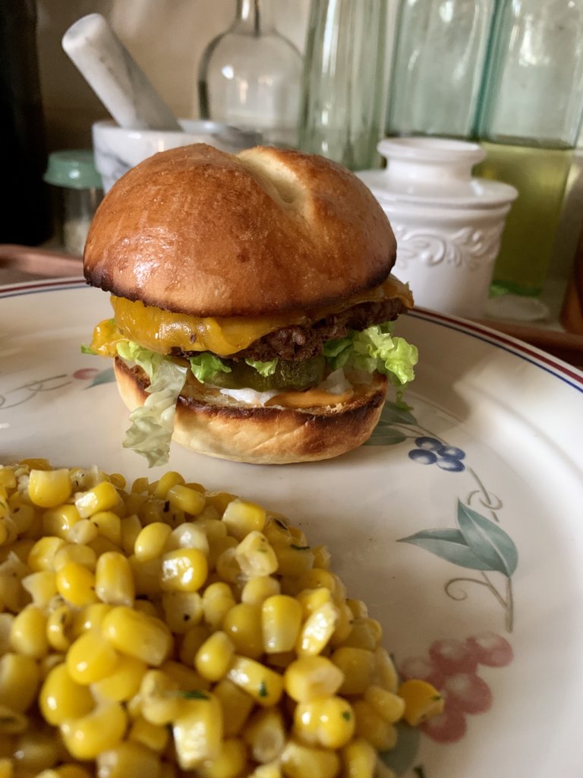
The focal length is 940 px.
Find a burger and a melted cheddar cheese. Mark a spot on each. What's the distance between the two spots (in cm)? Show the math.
Burger: pixel (249, 305), depth ≈ 30.4 cm
Melted cheddar cheese: pixel (215, 329), depth ≈ 30.7 cm
Offset in the image plane ≈ 1.4 cm
Depth offset = 30.7 - 30.4 = 0.3 cm
Distance = √(offset in the image plane² + depth offset²) = √(1.4² + 0.3²) = 1.4 cm
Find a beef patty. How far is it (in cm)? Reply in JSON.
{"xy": [315, 332], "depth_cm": 32.4}
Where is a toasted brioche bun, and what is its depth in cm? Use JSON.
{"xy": [237, 232], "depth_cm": 30.4}
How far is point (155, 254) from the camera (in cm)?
30.8
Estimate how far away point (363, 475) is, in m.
0.338
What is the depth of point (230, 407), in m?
0.327
